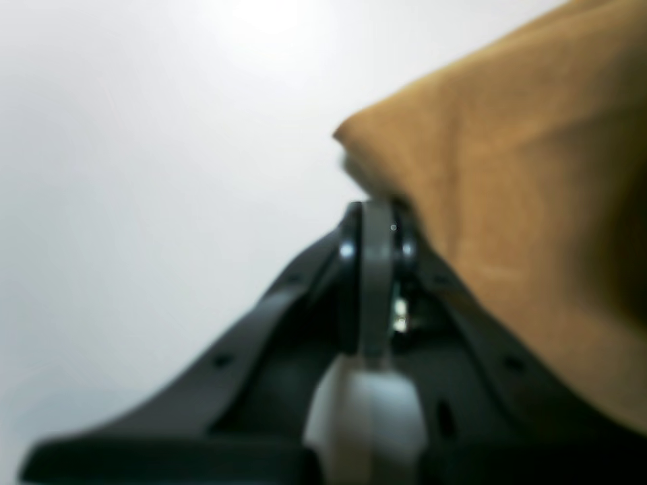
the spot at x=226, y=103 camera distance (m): 0.106
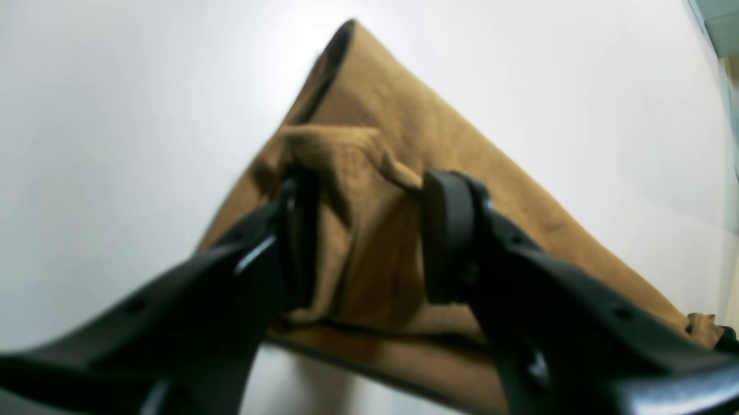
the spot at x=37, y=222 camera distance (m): 0.083
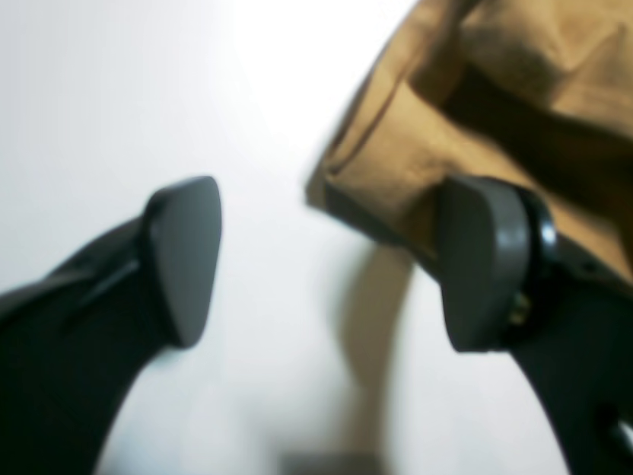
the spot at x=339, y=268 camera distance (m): 0.131
